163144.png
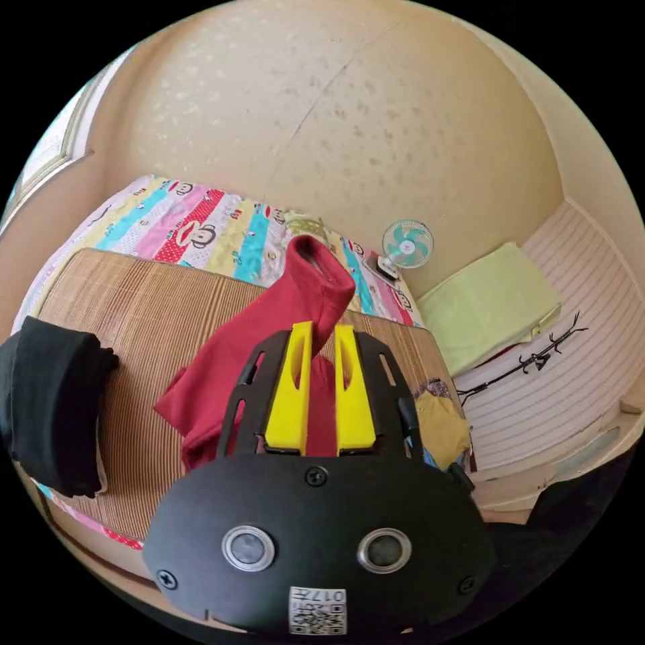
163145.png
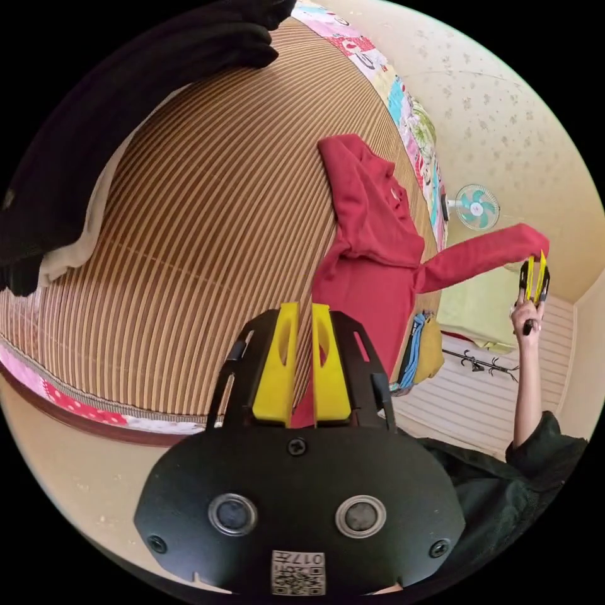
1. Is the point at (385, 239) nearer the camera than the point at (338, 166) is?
no
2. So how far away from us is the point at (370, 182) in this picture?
12.4 inches
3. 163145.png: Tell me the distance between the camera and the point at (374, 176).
13.4 inches
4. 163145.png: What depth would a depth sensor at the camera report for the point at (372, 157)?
13.2 inches
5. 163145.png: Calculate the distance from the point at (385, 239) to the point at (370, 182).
5.6 inches
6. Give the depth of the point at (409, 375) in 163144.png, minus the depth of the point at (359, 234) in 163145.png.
22.6 inches
